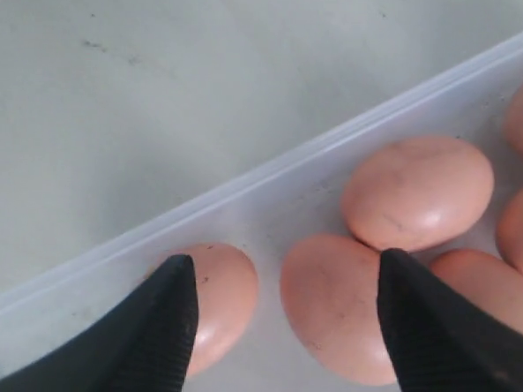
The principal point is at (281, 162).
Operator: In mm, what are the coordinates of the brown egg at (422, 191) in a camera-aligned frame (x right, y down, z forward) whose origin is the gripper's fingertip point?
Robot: (47, -24, 31)
